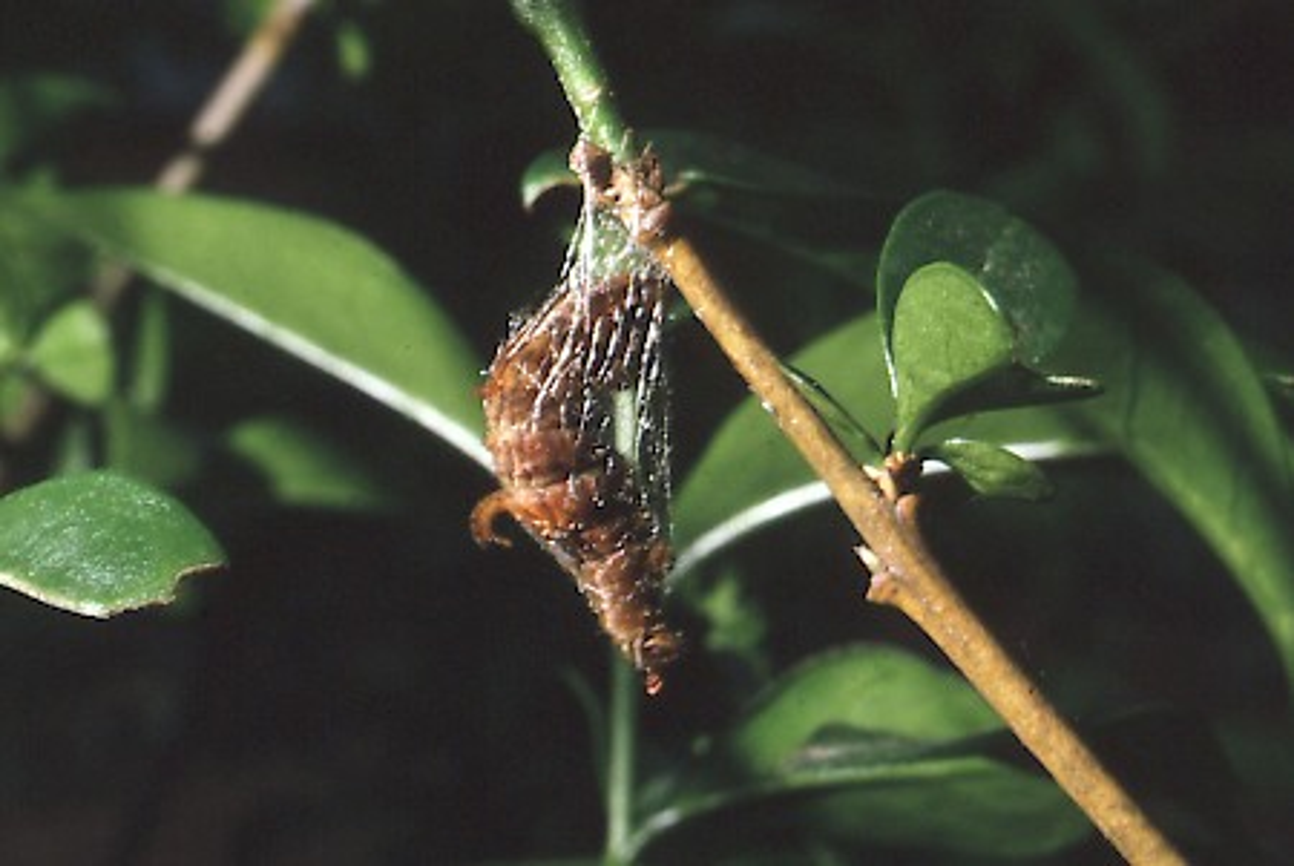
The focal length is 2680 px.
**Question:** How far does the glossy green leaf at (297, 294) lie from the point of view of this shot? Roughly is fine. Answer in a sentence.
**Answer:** Looking through the camera, the glossy green leaf at (297, 294) is about 143 mm away.

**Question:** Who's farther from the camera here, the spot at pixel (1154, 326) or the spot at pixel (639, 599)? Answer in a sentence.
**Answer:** Of the pair the spot at pixel (1154, 326) and the spot at pixel (639, 599), the one farther out is the spot at pixel (1154, 326).

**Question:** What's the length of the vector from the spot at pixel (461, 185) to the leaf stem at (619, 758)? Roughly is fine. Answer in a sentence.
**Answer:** distance from the spot at pixel (461, 185) to the leaf stem at (619, 758) is roughly 56 mm

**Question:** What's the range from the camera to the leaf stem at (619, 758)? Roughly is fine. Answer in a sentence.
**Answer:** Along the camera's viewing axis, the leaf stem at (619, 758) is 142 mm out.

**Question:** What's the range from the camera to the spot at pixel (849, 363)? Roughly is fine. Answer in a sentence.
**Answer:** The distance from the camera to the spot at pixel (849, 363) comes out to 132 mm.

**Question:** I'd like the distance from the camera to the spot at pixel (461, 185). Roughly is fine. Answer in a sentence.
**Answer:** The distance between the lens and the spot at pixel (461, 185) is 185 mm.

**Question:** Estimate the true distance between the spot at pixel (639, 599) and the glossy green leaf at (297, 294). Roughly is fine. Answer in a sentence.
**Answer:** The real-world distance between the spot at pixel (639, 599) and the glossy green leaf at (297, 294) is approximately 45 mm.

